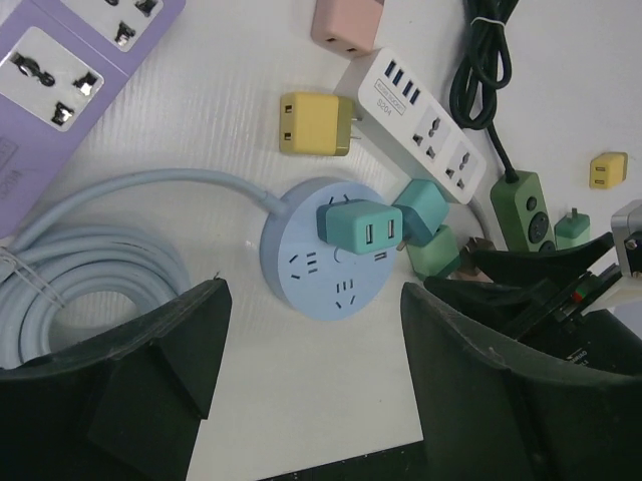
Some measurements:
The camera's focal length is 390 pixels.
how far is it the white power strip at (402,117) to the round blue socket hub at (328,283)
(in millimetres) 136
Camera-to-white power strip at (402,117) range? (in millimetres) 294
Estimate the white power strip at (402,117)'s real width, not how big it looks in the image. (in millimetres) 56
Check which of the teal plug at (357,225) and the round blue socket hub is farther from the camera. round blue socket hub
